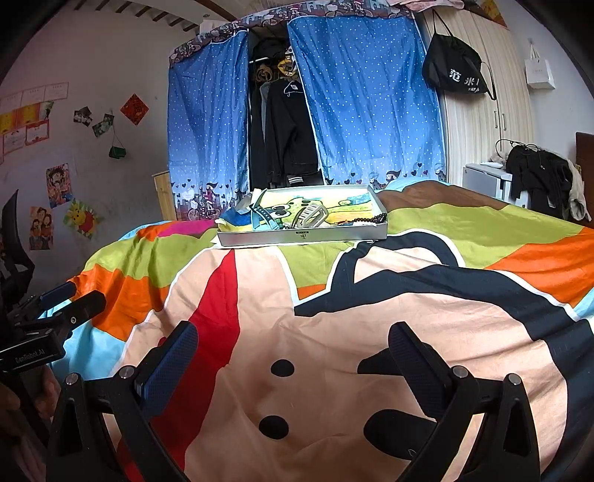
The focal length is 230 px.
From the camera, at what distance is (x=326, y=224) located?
1.438ft

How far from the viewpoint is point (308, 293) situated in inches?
14.87

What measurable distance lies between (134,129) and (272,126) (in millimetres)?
2000

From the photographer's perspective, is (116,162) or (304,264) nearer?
(304,264)

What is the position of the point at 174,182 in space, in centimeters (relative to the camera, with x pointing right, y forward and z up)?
(-79.4, 131.7, 50.8)

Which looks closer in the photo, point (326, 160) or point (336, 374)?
point (336, 374)

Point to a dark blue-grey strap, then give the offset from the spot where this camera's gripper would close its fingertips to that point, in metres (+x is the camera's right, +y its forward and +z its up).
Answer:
[264,217], offset (-0.060, 0.324, 0.119)

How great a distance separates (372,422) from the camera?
167 mm

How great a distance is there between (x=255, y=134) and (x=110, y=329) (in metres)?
1.141

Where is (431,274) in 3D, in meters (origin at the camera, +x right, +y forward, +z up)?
(0.226, 0.324, -0.027)

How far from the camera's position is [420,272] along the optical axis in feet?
1.100

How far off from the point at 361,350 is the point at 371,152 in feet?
3.318

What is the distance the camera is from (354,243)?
42.1cm

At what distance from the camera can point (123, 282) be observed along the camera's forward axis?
0.483m

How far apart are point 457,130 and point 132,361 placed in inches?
58.13

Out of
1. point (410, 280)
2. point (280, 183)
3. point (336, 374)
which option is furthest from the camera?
point (280, 183)

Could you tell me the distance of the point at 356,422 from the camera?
17.4 cm

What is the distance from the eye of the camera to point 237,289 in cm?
42.3
